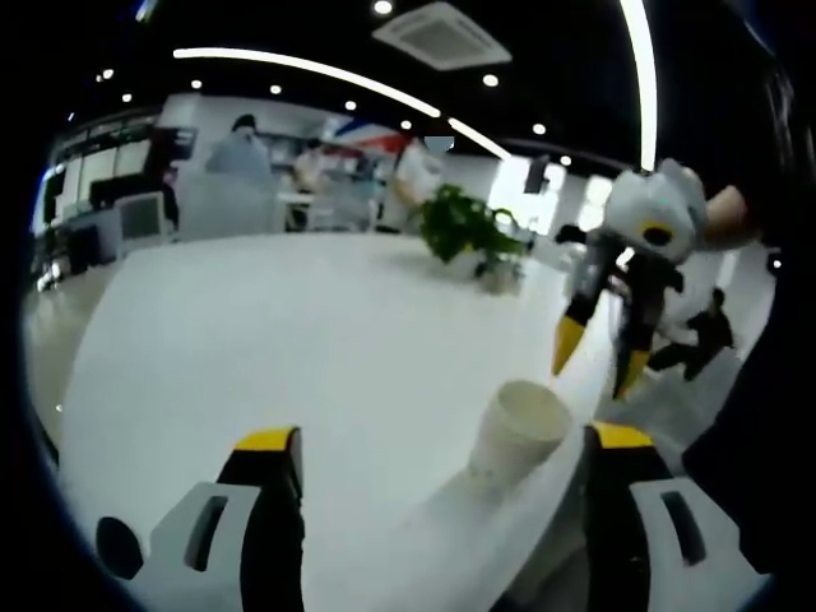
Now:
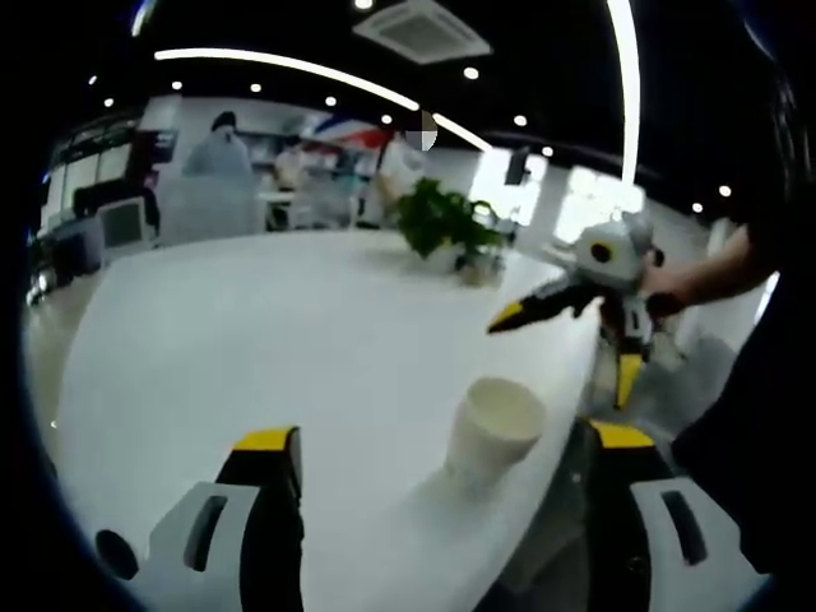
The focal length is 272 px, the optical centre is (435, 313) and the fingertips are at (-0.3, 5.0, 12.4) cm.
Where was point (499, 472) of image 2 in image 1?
[522, 473]
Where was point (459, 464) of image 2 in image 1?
[483, 466]
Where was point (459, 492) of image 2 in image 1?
[481, 493]
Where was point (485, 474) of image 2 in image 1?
[508, 476]
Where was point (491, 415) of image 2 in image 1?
[520, 416]
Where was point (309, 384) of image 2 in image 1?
[323, 384]
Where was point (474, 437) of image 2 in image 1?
[500, 439]
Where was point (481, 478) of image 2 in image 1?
[504, 480]
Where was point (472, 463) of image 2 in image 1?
[496, 464]
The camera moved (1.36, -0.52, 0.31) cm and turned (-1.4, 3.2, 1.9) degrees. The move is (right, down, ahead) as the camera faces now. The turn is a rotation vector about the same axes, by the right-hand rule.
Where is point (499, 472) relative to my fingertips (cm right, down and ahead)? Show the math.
In image 1: (522, 473)
Lens distortion: too large to triangulate
Depth by eye ~ 20.2 cm
Right of the camera ~ 5.5 cm
Down from the camera ~ 13.7 cm
Offset = (right, down, depth) - fingertips = (5.5, 13.7, 20.2) - (-0.3, 5.0, 12.4) = (5.8, 8.7, 7.8) cm
If I closed now, would that point be between the fingertips? no
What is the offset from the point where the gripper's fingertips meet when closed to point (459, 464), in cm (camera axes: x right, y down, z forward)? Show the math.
In image 1: (483, 466)
Lens distortion: too large to triangulate
Depth by eye ~ 21.3 cm
Right of the camera ~ 2.1 cm
Down from the camera ~ 13.3 cm
Offset = (right, down, depth) - fingertips = (2.1, 13.3, 21.3) - (-0.3, 5.0, 12.4) = (2.4, 8.3, 8.9) cm
If I closed now, would that point be between the fingertips? no
